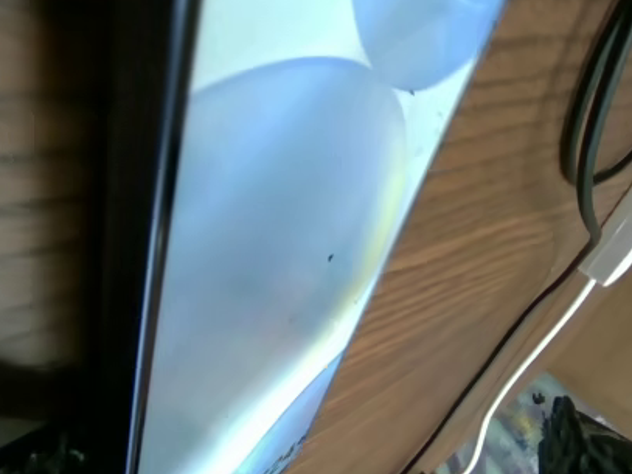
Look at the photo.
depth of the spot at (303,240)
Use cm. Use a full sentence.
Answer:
From the lens, the spot at (303,240) is about 9.3 centimetres away.
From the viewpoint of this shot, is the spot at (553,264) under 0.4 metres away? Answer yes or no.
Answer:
Yes
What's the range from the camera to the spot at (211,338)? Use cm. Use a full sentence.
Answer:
The camera sees the spot at (211,338) at a depth of 8.9 centimetres.
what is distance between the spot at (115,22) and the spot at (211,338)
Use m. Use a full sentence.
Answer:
The Euclidean distance from the spot at (115,22) to the spot at (211,338) measures 0.053 metres.
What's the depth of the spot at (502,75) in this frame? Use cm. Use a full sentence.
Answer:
Along the camera's viewing axis, the spot at (502,75) is 11.4 centimetres out.
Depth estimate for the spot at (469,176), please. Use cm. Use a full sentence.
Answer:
The spot at (469,176) sits 13.5 centimetres from the camera.
